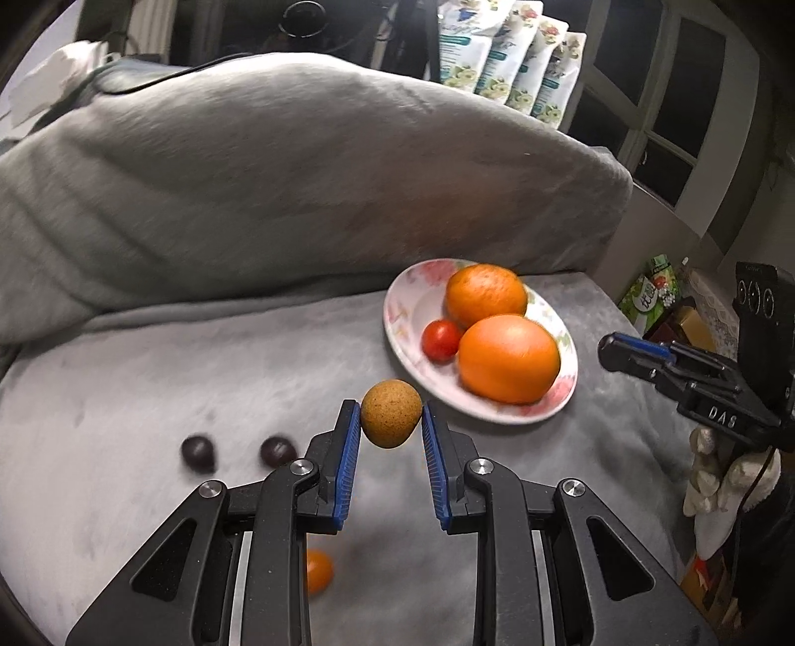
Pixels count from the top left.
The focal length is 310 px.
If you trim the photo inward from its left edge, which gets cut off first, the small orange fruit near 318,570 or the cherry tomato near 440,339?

The small orange fruit.

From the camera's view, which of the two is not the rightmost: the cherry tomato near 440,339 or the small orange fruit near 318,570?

The small orange fruit.

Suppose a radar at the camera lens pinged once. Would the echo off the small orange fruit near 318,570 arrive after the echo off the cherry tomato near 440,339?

No.

